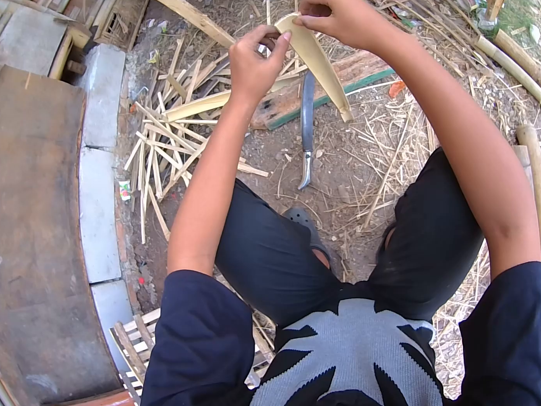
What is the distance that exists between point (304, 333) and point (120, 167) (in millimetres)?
1107

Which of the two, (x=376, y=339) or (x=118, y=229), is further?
(x=118, y=229)

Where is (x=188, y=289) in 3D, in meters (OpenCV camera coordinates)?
(-0.100, 0.104, 0.264)

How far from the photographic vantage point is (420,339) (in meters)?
0.288

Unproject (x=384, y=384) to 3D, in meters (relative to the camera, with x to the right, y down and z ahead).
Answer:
(0.122, 0.199, 0.182)

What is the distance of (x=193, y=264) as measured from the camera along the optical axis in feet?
0.959

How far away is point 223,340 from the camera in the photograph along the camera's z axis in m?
0.230

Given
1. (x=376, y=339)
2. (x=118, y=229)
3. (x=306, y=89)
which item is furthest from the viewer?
(x=118, y=229)

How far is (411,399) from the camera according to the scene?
0.152 meters

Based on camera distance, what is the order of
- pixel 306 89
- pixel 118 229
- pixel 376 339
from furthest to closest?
pixel 118 229 > pixel 306 89 > pixel 376 339

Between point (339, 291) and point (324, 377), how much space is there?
26.5cm

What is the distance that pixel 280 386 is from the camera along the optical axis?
0.221 metres

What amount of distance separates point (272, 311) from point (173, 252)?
9.61 inches

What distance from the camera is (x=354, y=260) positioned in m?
0.699

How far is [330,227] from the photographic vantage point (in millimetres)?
745

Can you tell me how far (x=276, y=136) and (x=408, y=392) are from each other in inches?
31.46

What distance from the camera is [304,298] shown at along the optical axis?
1.427 ft

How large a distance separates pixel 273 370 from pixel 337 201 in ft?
1.890

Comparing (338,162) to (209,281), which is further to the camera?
(338,162)

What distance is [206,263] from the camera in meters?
0.312

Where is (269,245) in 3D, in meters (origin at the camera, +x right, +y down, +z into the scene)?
(-0.001, 0.070, 0.393)

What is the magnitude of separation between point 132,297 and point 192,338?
39.90 inches
